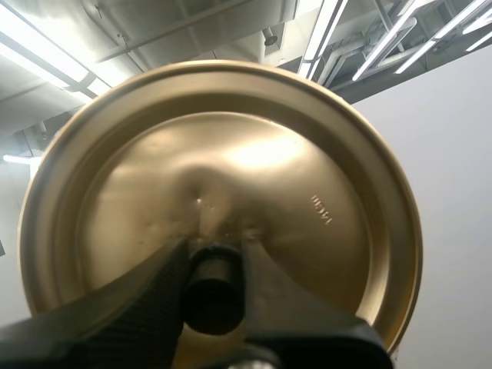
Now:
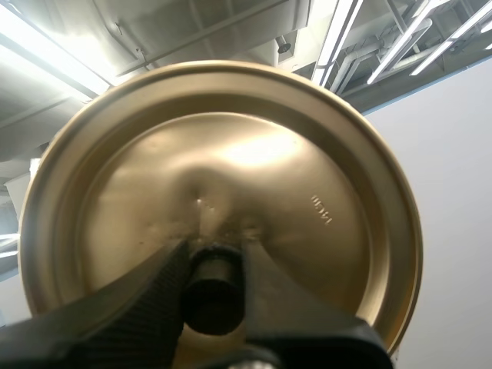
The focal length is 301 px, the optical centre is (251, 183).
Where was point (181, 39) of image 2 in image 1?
[164, 26]
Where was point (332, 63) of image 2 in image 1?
[318, 58]
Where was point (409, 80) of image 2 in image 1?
[392, 77]
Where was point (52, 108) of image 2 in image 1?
[27, 93]
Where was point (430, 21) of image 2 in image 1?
[414, 20]
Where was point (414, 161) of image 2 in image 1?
[399, 154]
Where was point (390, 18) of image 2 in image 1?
[377, 15]
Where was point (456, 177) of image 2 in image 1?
[439, 170]
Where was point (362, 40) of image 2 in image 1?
[348, 36]
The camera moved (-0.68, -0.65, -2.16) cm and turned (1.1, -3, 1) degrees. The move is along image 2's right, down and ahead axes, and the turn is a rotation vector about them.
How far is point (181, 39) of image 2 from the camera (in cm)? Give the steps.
In image 1: (164, 26)
Lens distortion: small
Corrected for the turn = (164, 26) rotated by (-1.1, 3, -1) degrees = (179, 37)
Parallax in x = 179 − 181 = -2 px, too small to triangulate
Depth ≈ 204.7 cm
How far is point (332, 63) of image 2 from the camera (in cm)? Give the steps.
In image 1: (318, 58)
Lens distortion: small
Corrected for the turn = (318, 58) rotated by (-1.1, 3, -1) degrees = (332, 62)
Parallax in y = 62 − 63 = -1 px, too small to triangulate
Depth ≈ 313.8 cm
